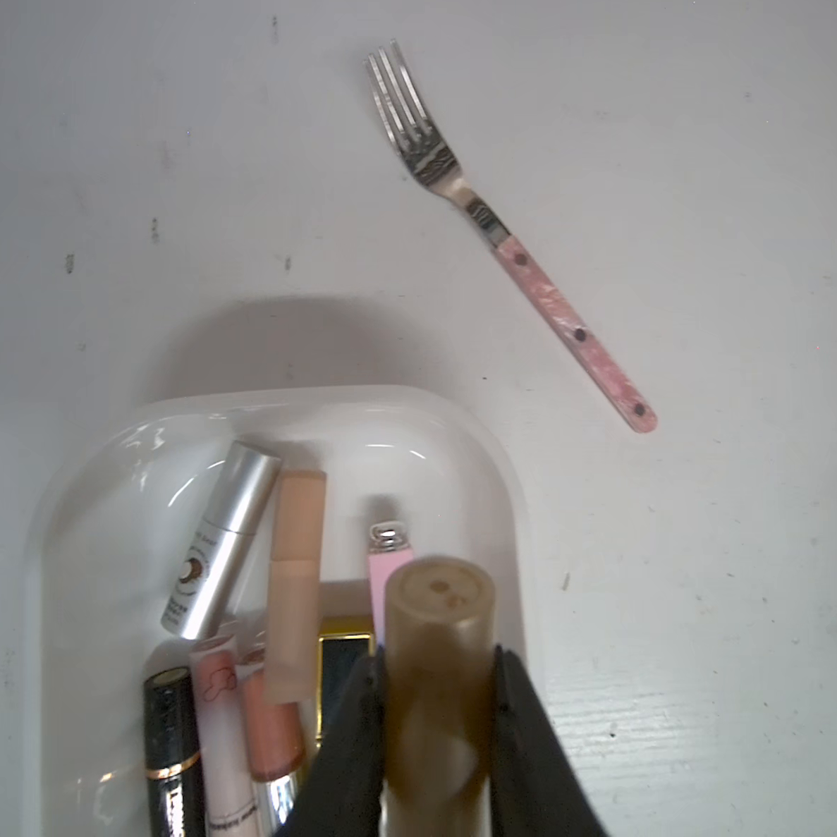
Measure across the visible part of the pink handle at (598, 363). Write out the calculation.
True size ~ 11.5 cm
Edge pixels: (502, 243), (652, 430)
Size in pixels = sqrt((652 - 502)**2 + (430 - 243)**2) = 240 px
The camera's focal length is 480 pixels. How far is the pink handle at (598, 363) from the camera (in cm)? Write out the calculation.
Depth = focal length * true size / size in pixels = 480 * 11.5 / 240 = 23.0 cm
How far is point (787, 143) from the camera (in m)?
0.272
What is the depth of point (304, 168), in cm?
23.8
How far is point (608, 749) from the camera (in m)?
0.226
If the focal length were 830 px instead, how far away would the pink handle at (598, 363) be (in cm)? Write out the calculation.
Depth = focal length * true size / size in pixels = 830 * 11.5 / 240 = 39.8 cm
